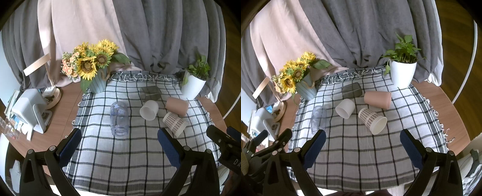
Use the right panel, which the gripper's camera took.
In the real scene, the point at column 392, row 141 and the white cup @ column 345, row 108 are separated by 0.214 meters, point to point.
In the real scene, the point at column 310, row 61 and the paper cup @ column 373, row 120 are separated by 0.420 meters, point to point.
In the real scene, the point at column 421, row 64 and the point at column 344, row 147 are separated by 0.559 meters, point to point.
